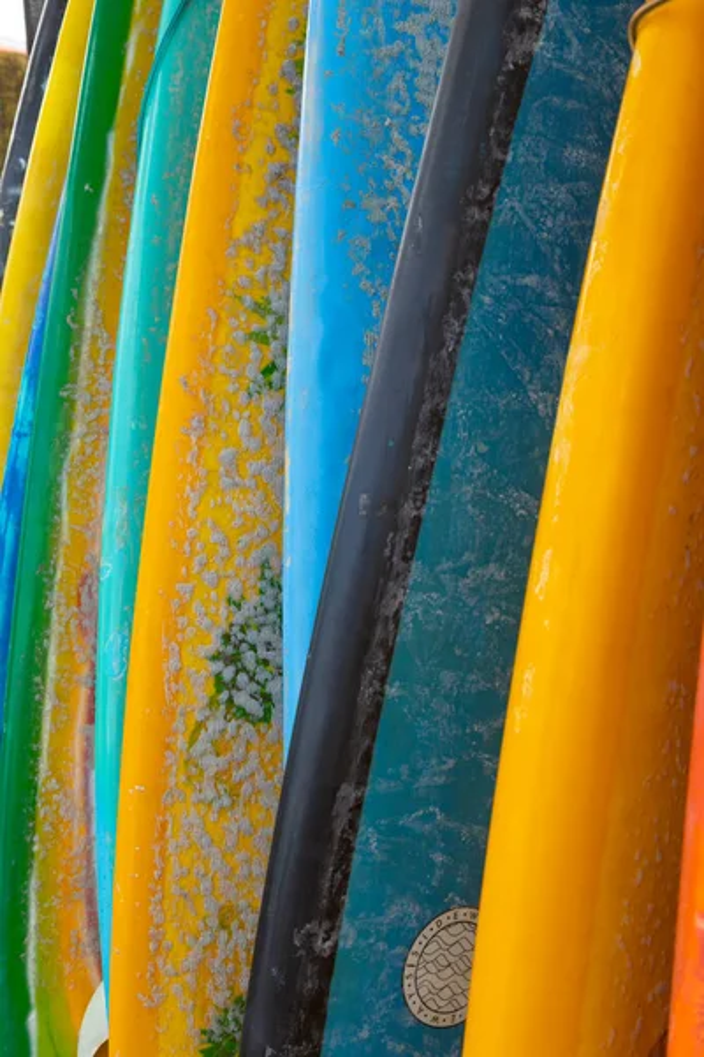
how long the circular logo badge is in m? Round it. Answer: roughly 0.09 m
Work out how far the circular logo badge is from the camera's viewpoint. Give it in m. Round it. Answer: roughly 1.15 m
